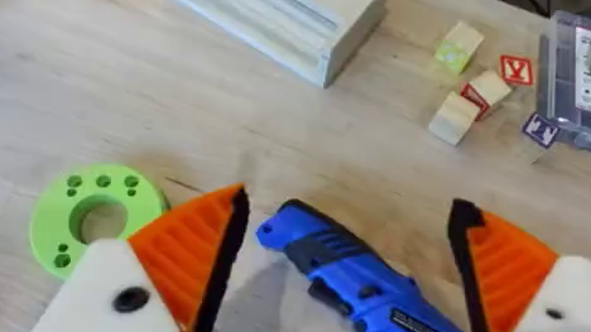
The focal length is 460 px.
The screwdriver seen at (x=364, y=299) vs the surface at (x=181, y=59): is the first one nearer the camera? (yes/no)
yes
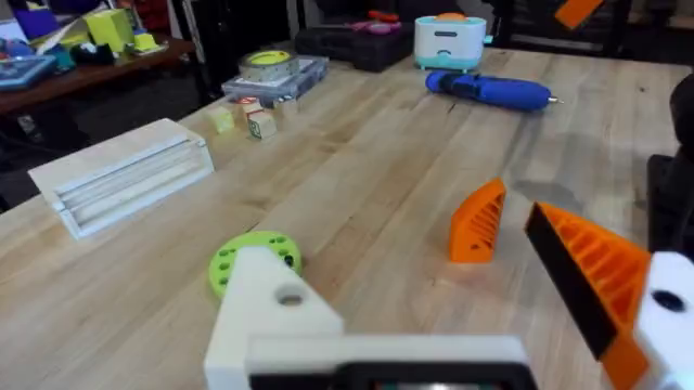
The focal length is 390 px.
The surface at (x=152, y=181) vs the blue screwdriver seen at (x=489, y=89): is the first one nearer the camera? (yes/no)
yes
